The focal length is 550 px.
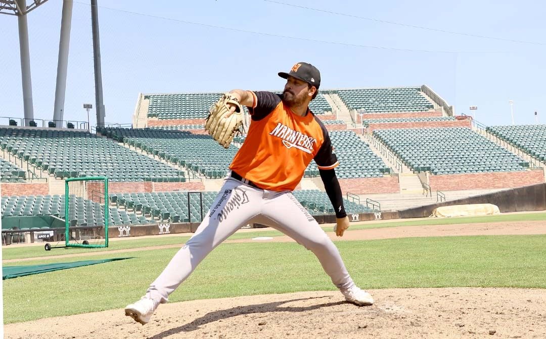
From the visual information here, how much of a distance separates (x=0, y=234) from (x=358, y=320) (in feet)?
8.43

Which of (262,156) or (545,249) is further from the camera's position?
(545,249)

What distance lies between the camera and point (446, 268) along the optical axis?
7723 mm

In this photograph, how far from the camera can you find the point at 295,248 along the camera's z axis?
1290 centimetres

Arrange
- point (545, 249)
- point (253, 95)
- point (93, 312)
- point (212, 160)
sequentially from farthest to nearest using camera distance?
point (212, 160) → point (545, 249) → point (93, 312) → point (253, 95)

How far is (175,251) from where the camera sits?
1366 cm

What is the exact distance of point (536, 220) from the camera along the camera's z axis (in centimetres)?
1911

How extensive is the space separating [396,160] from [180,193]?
17.1 meters

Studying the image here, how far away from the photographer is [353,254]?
35.6 ft

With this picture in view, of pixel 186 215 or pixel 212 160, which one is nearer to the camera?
pixel 186 215

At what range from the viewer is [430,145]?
39.9 metres

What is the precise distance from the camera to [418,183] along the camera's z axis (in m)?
34.9

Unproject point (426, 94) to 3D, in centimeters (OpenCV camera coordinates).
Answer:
(1546, -754, 5491)

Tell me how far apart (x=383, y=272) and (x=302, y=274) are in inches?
46.6

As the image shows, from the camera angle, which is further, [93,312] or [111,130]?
[111,130]

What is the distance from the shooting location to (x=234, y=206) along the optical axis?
412 centimetres

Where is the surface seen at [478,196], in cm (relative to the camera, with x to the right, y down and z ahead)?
(1090, 143, 2900)

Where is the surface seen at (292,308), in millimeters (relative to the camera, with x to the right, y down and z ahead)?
(176, 1229, 4824)

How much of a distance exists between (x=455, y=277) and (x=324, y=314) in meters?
2.97

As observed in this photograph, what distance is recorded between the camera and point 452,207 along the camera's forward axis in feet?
91.6

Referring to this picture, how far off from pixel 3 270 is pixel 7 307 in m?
4.32

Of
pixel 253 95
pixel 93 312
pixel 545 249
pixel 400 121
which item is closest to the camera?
pixel 253 95

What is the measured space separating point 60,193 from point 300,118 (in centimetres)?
2379
